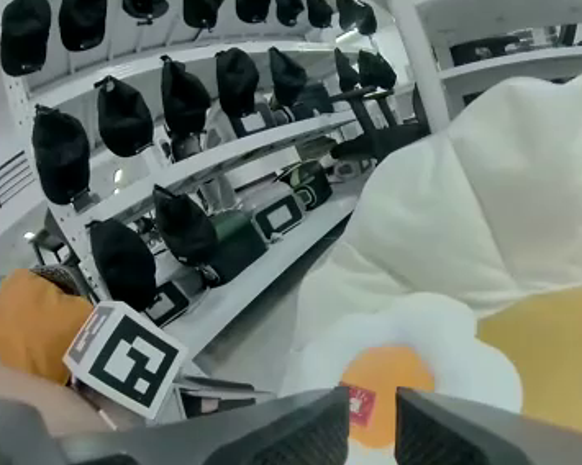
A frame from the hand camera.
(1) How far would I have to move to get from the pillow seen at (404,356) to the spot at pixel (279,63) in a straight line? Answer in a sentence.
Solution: That's roughly 1176 millimetres.
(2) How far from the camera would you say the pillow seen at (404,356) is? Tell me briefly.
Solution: Looks like 262 millimetres.
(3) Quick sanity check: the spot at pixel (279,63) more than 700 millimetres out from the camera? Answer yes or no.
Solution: Yes
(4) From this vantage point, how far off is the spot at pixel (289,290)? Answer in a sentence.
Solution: It's about 1163 millimetres away.
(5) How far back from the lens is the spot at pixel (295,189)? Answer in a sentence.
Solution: That's 1501 millimetres.
